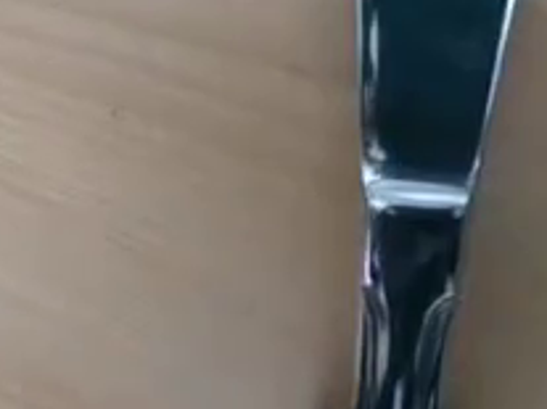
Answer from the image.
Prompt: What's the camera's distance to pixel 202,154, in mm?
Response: Approximately 74 mm.

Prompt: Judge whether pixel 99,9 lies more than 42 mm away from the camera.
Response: yes

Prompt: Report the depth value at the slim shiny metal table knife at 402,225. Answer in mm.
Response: The slim shiny metal table knife at 402,225 sits about 75 mm away.

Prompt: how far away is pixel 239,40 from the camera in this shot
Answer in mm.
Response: Roughly 72 mm.

